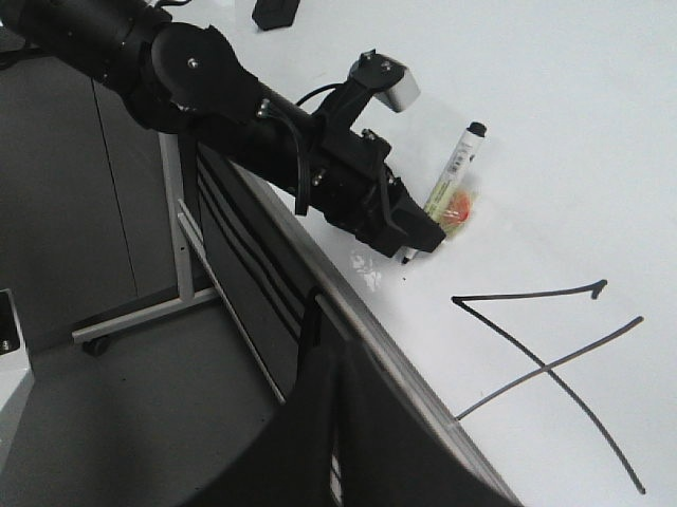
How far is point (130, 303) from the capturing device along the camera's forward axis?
4.303 ft

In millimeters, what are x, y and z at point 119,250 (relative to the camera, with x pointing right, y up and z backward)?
(-508, -19, -1181)

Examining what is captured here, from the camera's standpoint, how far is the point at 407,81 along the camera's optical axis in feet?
1.104

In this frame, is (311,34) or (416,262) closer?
(416,262)

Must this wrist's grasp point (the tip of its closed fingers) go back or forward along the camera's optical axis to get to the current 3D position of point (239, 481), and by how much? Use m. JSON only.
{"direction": "back", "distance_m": 0.051}

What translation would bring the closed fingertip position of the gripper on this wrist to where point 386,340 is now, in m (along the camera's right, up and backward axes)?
(0.035, -0.049, -0.305)

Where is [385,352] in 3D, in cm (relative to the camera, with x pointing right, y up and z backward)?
(3.4, -8.9, -41.7)

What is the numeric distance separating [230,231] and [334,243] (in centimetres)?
35.1

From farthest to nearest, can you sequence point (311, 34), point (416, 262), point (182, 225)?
point (182, 225)
point (311, 34)
point (416, 262)

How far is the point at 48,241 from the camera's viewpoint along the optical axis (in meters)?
1.075

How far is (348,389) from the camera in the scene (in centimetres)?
9.3

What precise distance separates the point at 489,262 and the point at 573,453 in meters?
0.142

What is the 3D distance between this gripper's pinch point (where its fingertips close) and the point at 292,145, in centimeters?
23.7

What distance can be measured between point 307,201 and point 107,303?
1.107 metres

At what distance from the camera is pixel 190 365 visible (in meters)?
1.363

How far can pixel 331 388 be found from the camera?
0.092 metres

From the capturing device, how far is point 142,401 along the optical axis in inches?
50.58

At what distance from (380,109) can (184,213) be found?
2.395 ft

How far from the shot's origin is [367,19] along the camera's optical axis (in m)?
0.557

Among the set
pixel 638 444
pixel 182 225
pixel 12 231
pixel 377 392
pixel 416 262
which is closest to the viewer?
pixel 377 392

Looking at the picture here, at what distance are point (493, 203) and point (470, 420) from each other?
168mm

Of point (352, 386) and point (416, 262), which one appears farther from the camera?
point (416, 262)

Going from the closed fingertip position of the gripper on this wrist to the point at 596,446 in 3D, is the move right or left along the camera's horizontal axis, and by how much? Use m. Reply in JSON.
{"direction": "right", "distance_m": 0.158}

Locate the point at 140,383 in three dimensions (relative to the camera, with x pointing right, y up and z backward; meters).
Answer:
(-0.511, -0.358, -1.315)

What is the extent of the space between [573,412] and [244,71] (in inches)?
11.82

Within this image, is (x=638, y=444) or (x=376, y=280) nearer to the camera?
(x=638, y=444)

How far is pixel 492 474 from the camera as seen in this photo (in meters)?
0.350
